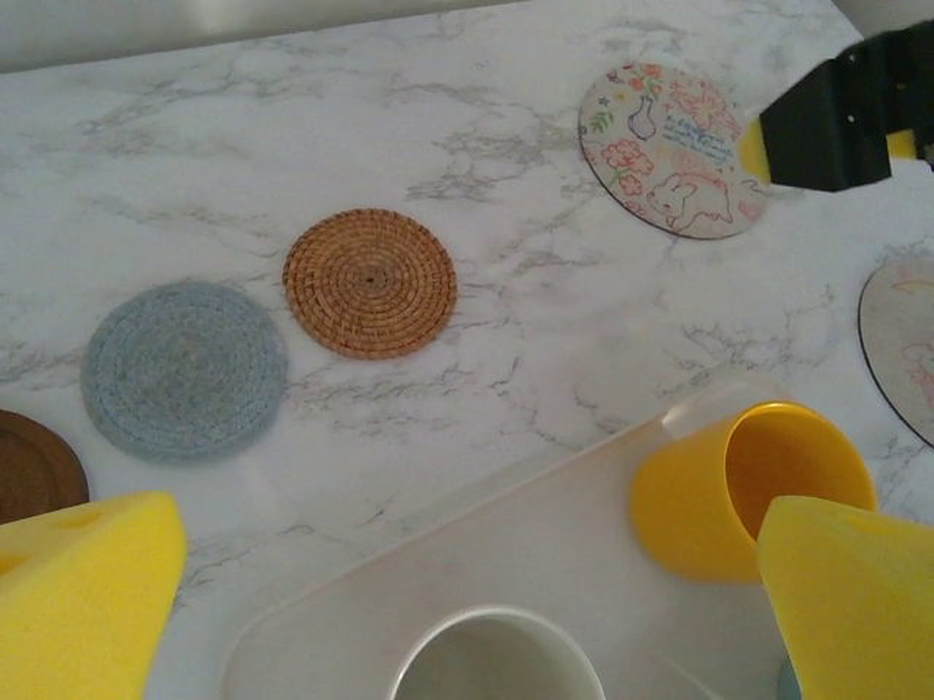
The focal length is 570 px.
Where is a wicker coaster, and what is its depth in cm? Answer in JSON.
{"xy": [368, 276], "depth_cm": 36.1}
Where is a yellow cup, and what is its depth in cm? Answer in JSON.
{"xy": [702, 495], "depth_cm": 26.3}
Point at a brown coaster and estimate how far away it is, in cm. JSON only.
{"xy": [44, 480], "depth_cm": 27.5}
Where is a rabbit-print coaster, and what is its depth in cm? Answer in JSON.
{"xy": [660, 130], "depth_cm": 47.7}
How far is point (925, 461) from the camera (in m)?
0.400
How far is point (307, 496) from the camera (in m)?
0.306
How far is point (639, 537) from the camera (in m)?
0.326
